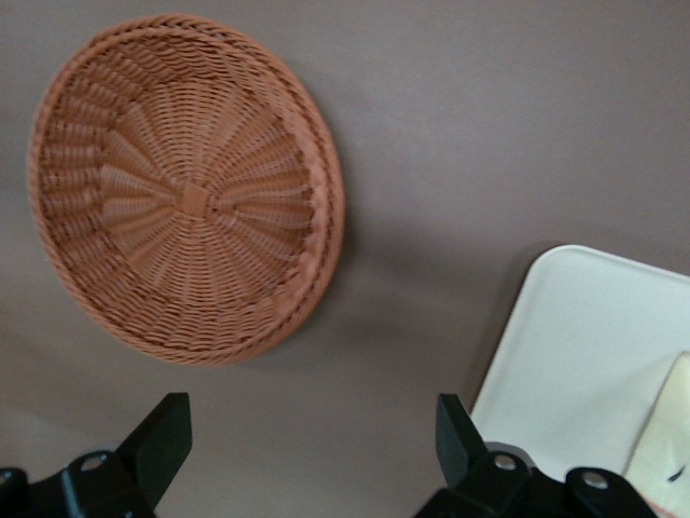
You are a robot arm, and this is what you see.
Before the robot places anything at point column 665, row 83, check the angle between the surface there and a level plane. ~0 degrees
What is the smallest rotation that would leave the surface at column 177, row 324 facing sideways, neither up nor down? ~35 degrees
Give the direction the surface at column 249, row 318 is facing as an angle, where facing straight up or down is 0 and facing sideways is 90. ~58 degrees
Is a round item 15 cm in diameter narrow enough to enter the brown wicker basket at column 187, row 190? yes
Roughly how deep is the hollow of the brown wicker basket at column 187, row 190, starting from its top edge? ~4 cm
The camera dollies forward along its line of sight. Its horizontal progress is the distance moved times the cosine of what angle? ~74 degrees
